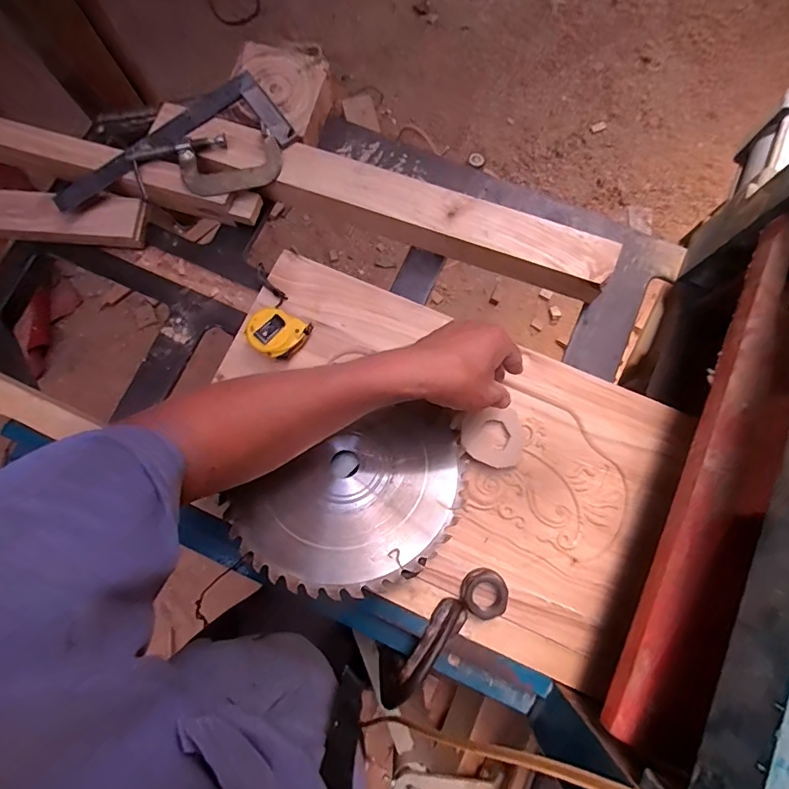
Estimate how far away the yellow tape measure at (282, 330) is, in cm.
51.4
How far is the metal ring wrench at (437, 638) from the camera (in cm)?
44.4
